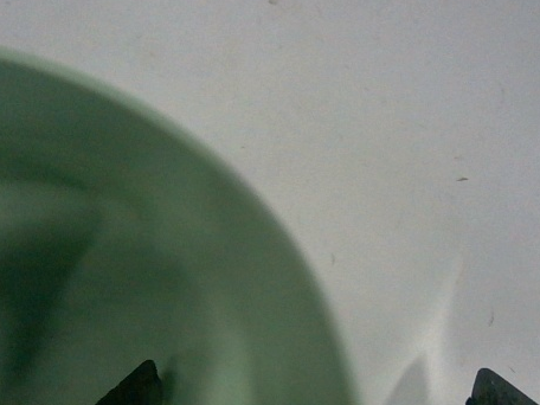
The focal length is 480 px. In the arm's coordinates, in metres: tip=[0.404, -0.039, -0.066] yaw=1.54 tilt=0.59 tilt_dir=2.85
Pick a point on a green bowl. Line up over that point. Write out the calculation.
Green bowl: at (69, 243)
Spot straight below the gripper: (306, 372)
Gap right in the image ≈ -0.053 m
Gap up in the image ≈ 0.027 m
Image right, in the arm's axes = (cos(yaw), sin(yaw)) = (cos(1.54), sin(1.54)) = (0.031, 1.000)
Image up, in the arm's axes = (-sin(yaw), cos(yaw)) = (-1.000, 0.031)
Move = gap right × image right + gap up × image up = -0.053 × (0.031, 1.000) + 0.027 × (-1.000, 0.031) = (-0.029, -0.052) m
Target = tip + move = (0.404, -0.039) + (-0.029, -0.052) = (0.375, -0.091) m
Distance to move = √((-0.029)² + (-0.052)²) = 0.060 m
Lined up already (within 0.02 m)? 0.060 ≥ 0.02, so no
